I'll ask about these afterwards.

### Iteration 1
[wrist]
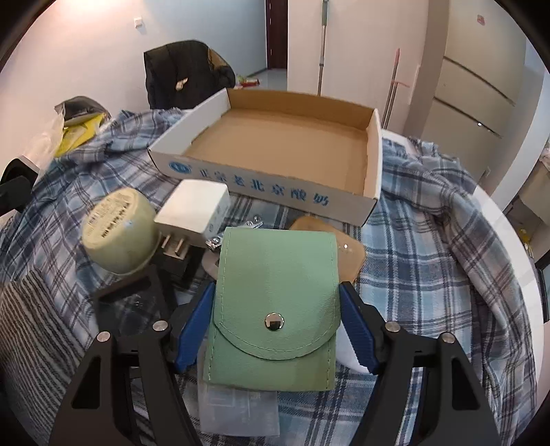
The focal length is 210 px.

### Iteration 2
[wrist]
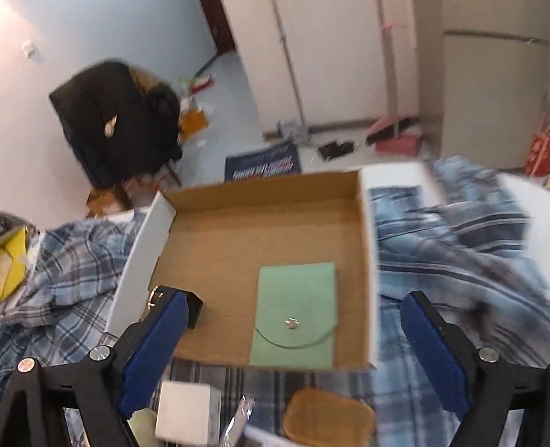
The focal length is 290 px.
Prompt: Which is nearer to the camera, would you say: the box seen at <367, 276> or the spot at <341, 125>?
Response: box seen at <367, 276>

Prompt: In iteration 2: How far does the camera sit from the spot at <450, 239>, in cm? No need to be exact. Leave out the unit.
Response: 23

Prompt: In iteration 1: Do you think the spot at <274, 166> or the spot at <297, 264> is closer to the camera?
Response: spot at <297, 264>

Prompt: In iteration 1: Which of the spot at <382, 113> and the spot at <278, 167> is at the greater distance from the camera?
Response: spot at <382, 113>

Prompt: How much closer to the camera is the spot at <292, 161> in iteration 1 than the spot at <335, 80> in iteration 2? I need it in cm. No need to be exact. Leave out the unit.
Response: 119

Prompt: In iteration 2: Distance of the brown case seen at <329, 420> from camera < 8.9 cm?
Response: no

